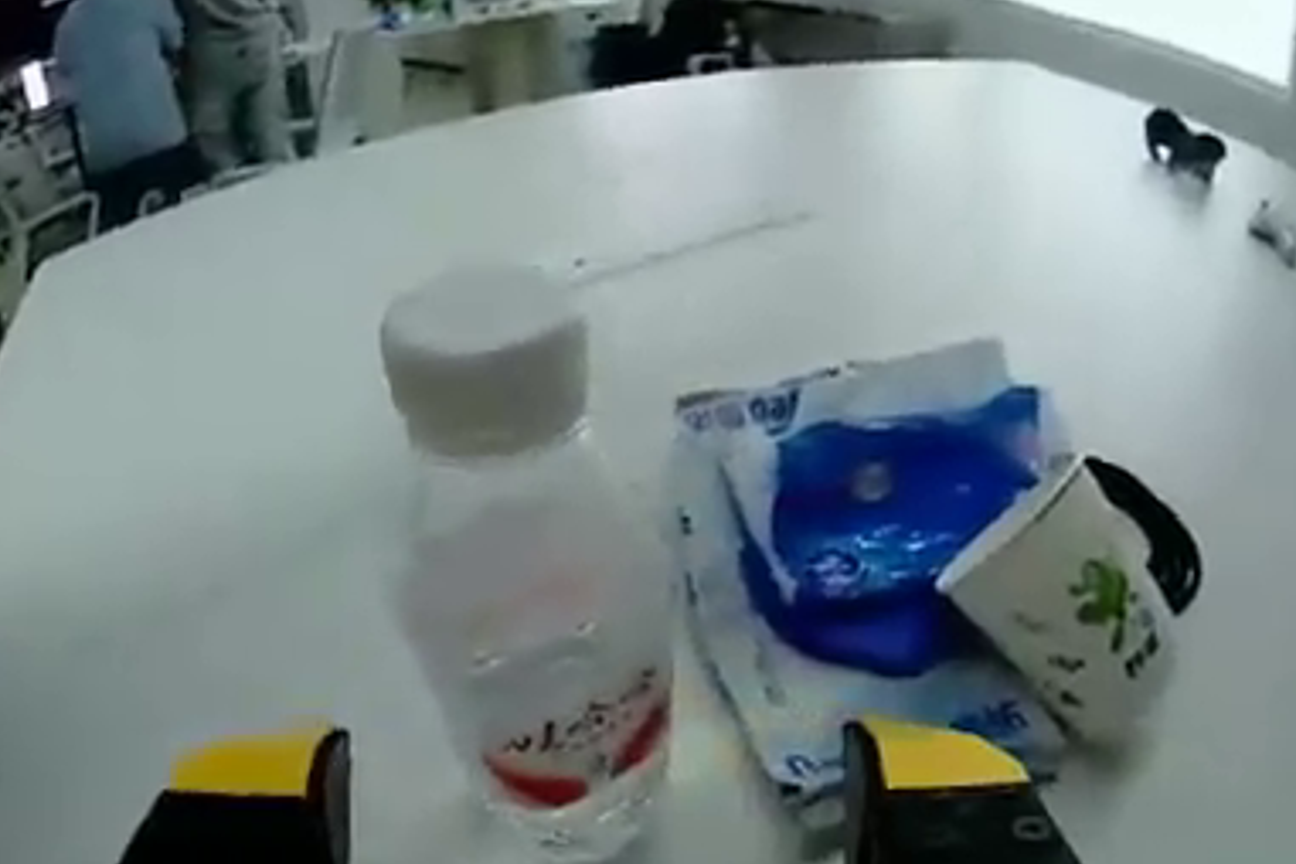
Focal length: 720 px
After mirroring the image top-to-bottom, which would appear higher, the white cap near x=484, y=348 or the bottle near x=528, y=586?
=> the bottle
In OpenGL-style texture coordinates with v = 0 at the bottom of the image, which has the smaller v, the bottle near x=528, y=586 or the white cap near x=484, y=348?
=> the bottle
